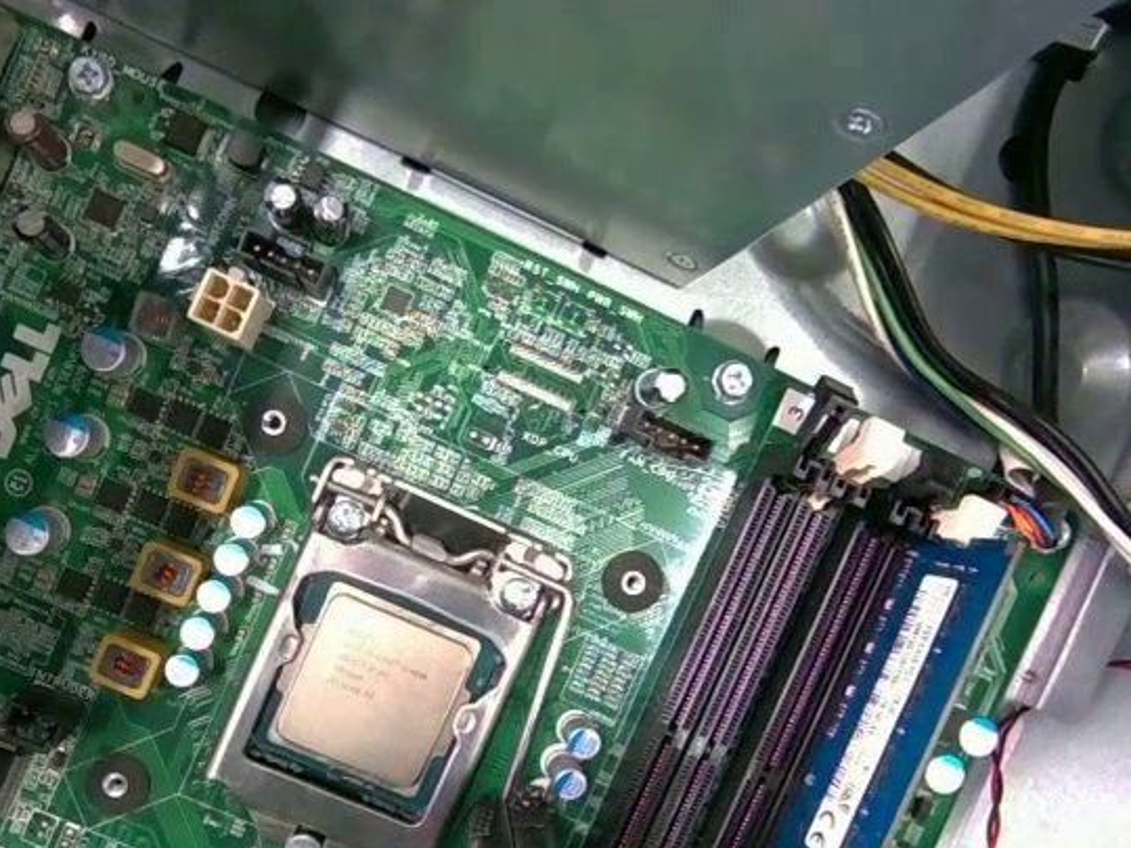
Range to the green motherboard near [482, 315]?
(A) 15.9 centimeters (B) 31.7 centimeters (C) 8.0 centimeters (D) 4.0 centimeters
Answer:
A
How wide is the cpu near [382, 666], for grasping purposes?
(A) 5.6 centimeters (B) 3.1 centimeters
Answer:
B
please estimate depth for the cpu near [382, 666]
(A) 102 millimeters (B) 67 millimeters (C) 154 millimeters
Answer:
C
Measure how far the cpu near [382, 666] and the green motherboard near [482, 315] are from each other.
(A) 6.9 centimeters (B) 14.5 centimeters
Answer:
A
